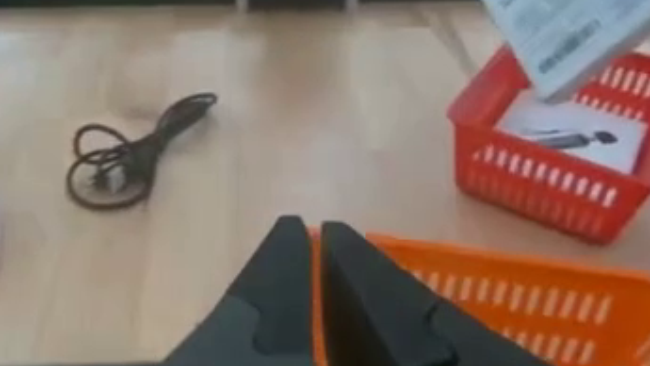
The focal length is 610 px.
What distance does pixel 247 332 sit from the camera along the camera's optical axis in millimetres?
66

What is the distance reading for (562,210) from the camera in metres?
0.356

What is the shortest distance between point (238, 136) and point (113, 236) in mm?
119

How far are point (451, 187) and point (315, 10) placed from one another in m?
0.279

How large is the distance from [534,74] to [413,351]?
0.275 meters

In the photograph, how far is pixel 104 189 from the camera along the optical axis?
1.209ft

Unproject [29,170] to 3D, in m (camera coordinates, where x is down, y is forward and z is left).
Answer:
(-0.008, 0.379, 0.190)

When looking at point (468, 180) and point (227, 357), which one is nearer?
point (227, 357)

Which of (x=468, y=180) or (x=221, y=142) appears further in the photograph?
(x=221, y=142)

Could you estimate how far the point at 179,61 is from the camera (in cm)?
50.3

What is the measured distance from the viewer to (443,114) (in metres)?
0.464

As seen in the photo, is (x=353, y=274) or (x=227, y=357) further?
(x=353, y=274)

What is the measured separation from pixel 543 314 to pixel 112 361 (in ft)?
0.639

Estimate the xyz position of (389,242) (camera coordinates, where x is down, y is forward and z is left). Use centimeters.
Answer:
(2.6, 27.4, -2.7)

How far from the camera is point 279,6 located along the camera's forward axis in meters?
0.599

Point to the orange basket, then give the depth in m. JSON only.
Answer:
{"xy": [558, 312], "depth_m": 0.279}

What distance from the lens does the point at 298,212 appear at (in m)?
0.368

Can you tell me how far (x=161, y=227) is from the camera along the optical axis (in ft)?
1.143
